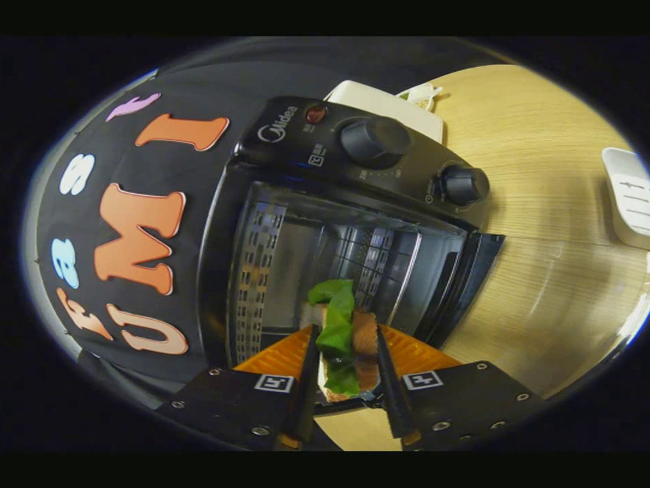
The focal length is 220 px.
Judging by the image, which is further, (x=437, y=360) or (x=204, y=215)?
(x=204, y=215)

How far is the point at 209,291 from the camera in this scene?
0.10 meters

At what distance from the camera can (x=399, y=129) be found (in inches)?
3.64

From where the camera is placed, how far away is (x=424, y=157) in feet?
0.37

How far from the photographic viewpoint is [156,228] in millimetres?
480

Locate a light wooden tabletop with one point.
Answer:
(541, 203)

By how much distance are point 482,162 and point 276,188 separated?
19.2 cm

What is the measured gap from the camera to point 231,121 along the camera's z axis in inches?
18.79

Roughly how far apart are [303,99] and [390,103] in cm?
14.6

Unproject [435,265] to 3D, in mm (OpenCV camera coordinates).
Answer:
(86, 19, 156)

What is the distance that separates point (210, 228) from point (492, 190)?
21.1 cm

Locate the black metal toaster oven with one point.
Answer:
(338,224)

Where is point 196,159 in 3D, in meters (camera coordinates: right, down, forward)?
(-0.345, -0.258, 0.477)

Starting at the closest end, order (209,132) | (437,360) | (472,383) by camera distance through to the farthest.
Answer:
(472,383)
(437,360)
(209,132)

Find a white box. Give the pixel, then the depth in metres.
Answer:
[388, 105], 0.178 metres

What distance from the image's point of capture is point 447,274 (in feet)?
0.48

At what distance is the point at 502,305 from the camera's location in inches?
4.78

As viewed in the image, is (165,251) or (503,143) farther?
(165,251)

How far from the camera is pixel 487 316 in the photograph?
0.13 meters

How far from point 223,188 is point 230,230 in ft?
0.07
